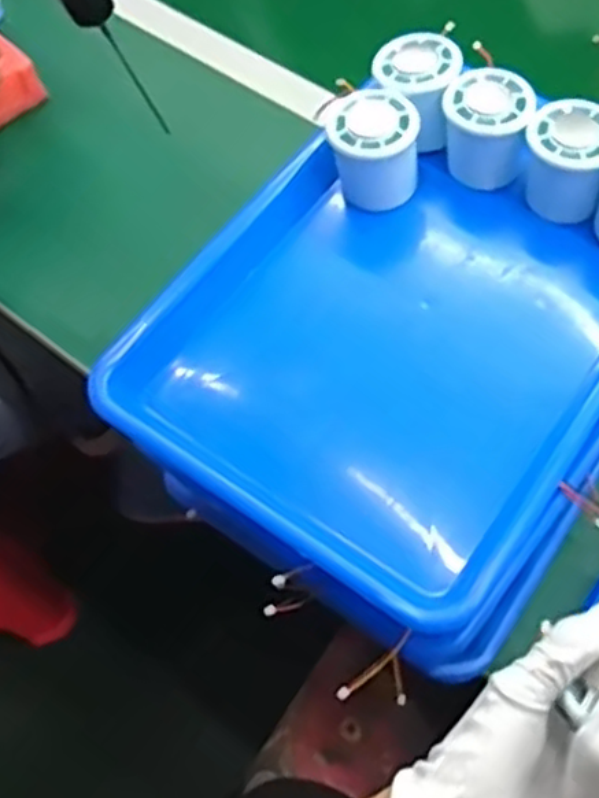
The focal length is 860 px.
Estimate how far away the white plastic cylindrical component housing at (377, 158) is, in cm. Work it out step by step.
Edge pixels: (372, 88), (372, 212)
Real size ≈ 8.0 cm
Size in the image = 212 − 88 = 124 px
Depth = focal length × real size / size in the image = 860 × 8.0 / 124 = 55.5 cm
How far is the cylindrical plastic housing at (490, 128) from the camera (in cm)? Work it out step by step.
Edge pixels: (489, 66), (489, 191)
Real size ≈ 8.2 cm
Size in the image = 191 − 66 = 125 px
Depth = focal length × real size / size in the image = 860 × 8.2 / 125 = 56.4 cm
